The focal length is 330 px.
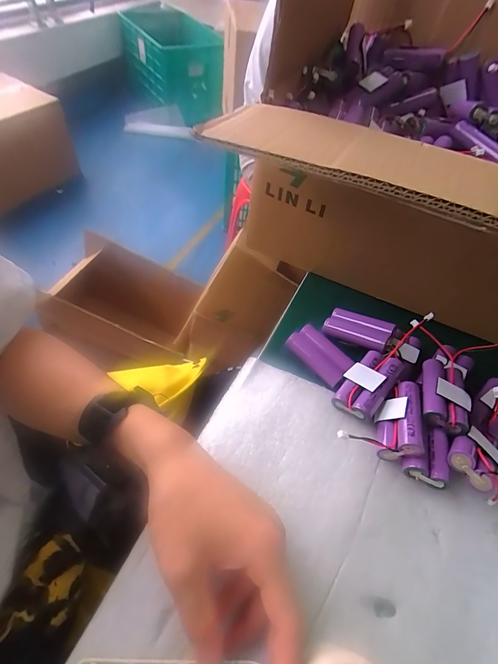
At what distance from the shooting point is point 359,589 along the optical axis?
0.21 meters

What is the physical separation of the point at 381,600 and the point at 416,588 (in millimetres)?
26

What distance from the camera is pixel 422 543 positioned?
0.734 feet

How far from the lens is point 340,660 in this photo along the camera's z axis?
146mm

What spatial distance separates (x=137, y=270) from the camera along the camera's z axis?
0.96 meters

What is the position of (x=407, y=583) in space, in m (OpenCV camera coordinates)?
(0.109, 0.174, 0.209)

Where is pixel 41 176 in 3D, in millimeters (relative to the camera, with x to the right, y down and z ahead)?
(-1032, -757, 1711)

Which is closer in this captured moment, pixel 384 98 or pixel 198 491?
pixel 198 491

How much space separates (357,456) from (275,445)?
2.65 inches

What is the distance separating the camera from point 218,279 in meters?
0.64

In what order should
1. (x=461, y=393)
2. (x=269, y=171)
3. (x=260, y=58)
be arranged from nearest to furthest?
(x=461, y=393), (x=269, y=171), (x=260, y=58)

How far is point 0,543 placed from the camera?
0.25m

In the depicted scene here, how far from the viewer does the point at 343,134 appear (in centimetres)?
28.9

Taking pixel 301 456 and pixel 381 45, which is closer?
pixel 301 456

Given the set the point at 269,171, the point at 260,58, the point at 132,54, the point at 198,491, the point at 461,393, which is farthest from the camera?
the point at 132,54

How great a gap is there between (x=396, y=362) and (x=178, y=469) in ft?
0.69

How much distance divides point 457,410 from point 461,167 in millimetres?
187

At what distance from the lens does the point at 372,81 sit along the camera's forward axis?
0.38m

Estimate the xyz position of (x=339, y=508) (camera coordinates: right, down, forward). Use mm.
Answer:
(68, 134, 233)

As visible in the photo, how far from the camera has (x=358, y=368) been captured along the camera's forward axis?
0.29m

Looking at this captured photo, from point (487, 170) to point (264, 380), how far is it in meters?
0.23

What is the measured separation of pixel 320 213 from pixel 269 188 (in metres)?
0.06

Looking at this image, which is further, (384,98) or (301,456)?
(384,98)
